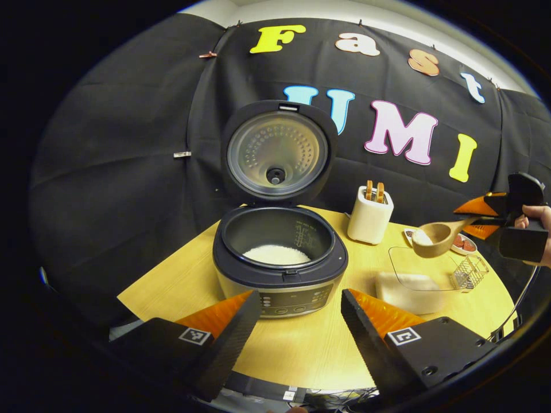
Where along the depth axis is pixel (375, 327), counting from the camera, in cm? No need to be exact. Its depth is about 7 cm.
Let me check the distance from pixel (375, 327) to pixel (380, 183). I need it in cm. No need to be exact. It comes to 57 cm.
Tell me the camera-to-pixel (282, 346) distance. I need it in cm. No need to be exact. 22 cm or so.
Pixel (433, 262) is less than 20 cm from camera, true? no
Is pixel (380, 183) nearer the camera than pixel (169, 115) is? yes
